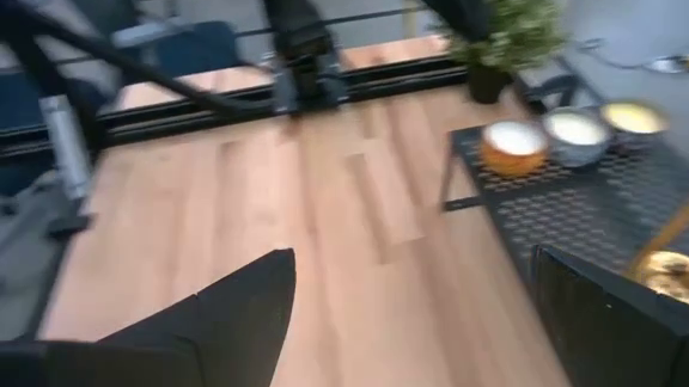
In the wrist view, the vertical jog that puts the tool tip in line with the shiny brass candlestick is 11cm down.
The shiny brass candlestick is positioned to the gripper's right.
Depth-wise, along the approach, the shiny brass candlestick lies in front of the fingers by 16cm.
